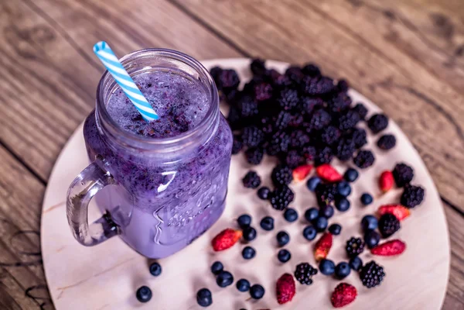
How far away does the blue and white striped straw sit from the point where this was shot? No need to be exact.

17 inches

how far is it the jar rim at pixel <149, 141> to the glass mason jar at pixel <151, 170>
No need to be exact.

1 inch

which one closer to camera, the glass mason jar or the spot at pixel <268, 133>?

the glass mason jar

Depth to the jar rim, please. No need to be exact.

17 inches

What's the range from the camera to the spot at pixel <308, 219>? No need to be exact.

22 inches

